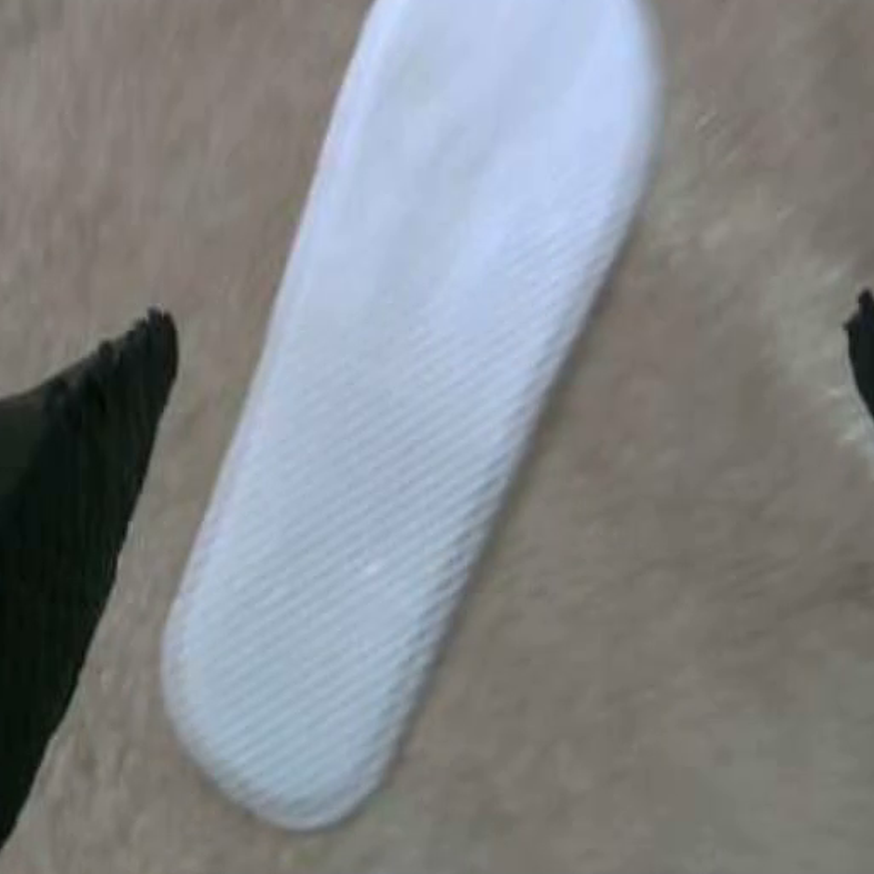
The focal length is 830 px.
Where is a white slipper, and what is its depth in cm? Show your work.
Position in the image: (491, 125)
Opposite edges: (273, 312), (541, 407)
Apparent size = sqrt((541 - 273)**2 + (407 - 312)**2) = 284 px
Physical size ~ 10.1 cm
Distance from the camera = focal length * physical size / apparent size = 830 * 10.1 / 284 = 29.5 cm
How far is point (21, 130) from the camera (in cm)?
33.9
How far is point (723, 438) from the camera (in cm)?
28.2
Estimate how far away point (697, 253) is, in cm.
29.5
